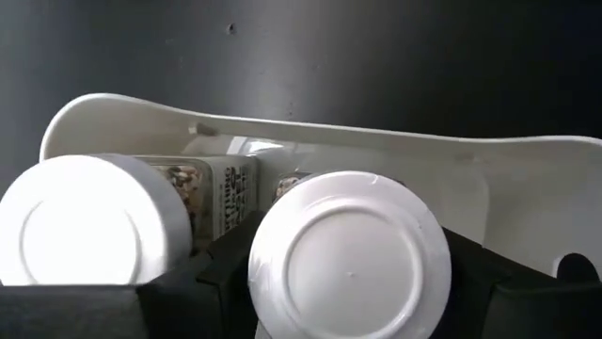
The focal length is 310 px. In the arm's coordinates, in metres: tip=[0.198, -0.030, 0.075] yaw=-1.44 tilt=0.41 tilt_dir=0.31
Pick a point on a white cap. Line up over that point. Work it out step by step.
White cap: at (350, 265)
Where the gripper would land: (331, 225)
Gap right in the image ≈ 0.003 m
Gap up in the image ≈ -0.004 m
Image right, in the arm's axes = (cos(yaw), sin(yaw)) = (cos(-1.44), sin(-1.44)) = (0.130, -0.991)
Image up, in the arm's axes = (-sin(yaw), cos(yaw)) = (0.991, 0.130)
Move = gap right × image right + gap up × image up = 0.003 × (0.130, -0.991) + (-0.004) × (0.991, 0.130) = (-0.004, -0.003) m
Target = tip + move = (0.198, -0.030) + (-0.004, -0.003) = (0.194, -0.033) m
Length of the move = √((-0.004)² + (-0.003)²) = 0.005 m
Lined up to begin with (within 0.02 m)? 0.005 < 0.02, so yes
